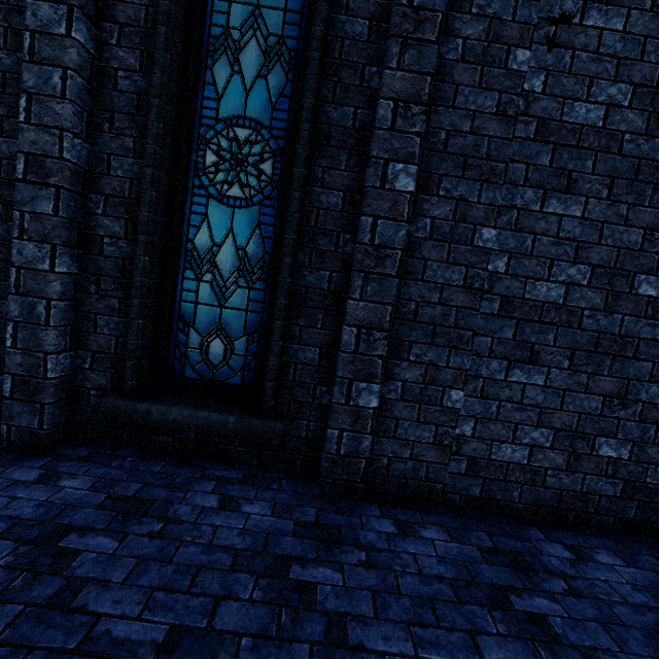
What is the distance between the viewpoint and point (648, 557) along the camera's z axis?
2.89 metres

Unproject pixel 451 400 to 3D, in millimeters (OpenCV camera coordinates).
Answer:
(1149, 664, 3104)

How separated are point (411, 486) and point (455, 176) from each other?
114 inches

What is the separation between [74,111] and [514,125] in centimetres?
380

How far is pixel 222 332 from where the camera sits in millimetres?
3480

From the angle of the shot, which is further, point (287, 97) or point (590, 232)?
point (287, 97)

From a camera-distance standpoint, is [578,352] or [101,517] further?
[578,352]

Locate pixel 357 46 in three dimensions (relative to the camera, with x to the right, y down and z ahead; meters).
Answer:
(0.26, -2.57, 2.99)

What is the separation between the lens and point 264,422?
124 inches

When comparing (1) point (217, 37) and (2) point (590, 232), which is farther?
(1) point (217, 37)

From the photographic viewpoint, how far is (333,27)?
2.97 m

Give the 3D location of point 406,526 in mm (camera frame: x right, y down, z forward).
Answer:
(654, 1682, 2811)

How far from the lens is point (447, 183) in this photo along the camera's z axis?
9.55 feet

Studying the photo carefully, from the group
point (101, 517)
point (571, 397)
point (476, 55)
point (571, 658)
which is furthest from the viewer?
point (571, 397)

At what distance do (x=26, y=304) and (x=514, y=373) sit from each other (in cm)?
448

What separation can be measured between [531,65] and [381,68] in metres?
1.28

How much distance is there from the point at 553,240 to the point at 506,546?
105 inches

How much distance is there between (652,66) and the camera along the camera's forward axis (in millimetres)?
2820

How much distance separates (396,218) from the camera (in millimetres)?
2875

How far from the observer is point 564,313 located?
3.03 meters

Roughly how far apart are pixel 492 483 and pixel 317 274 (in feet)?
8.64

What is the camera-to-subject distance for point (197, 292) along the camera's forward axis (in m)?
3.44

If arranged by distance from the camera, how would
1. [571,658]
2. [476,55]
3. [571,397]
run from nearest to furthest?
[571,658]
[476,55]
[571,397]
